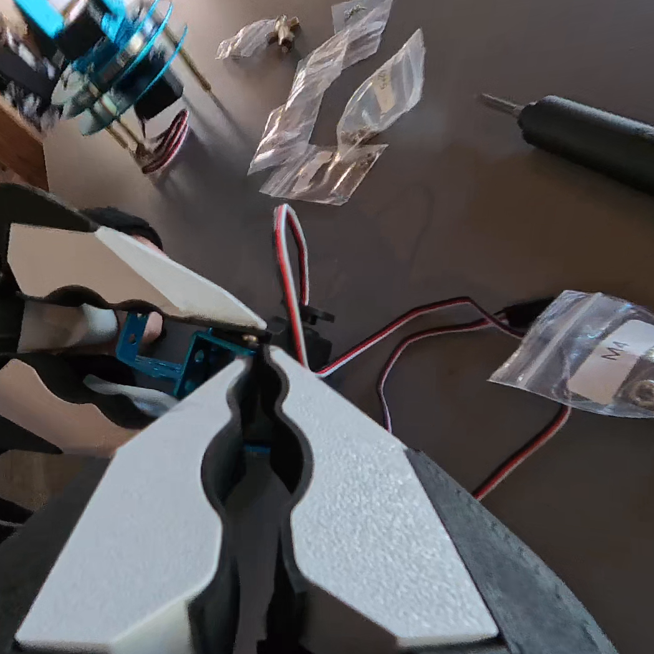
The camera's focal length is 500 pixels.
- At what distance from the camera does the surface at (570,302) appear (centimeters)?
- That's 16.3 cm.
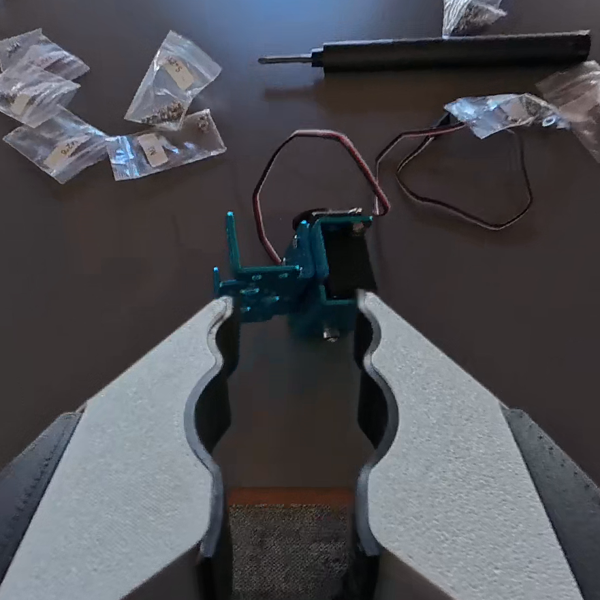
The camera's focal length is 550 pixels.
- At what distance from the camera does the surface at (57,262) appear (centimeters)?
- That's 28.5 cm.
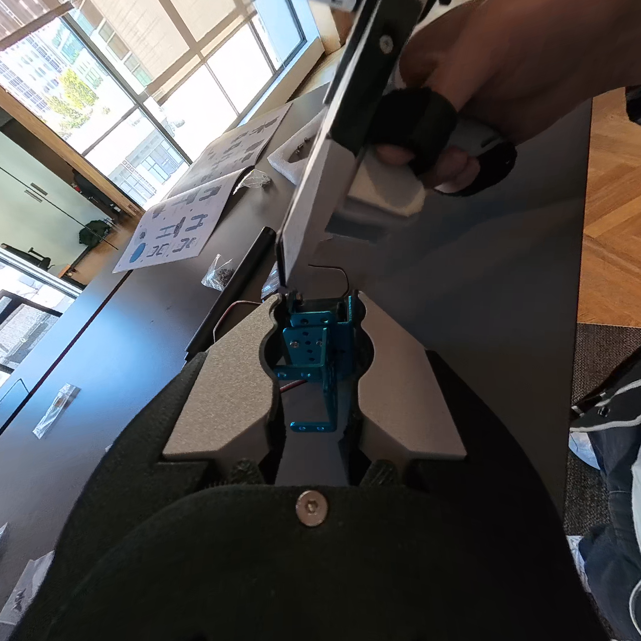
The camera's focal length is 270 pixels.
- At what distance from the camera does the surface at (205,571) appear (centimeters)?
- That's 4.3 cm.
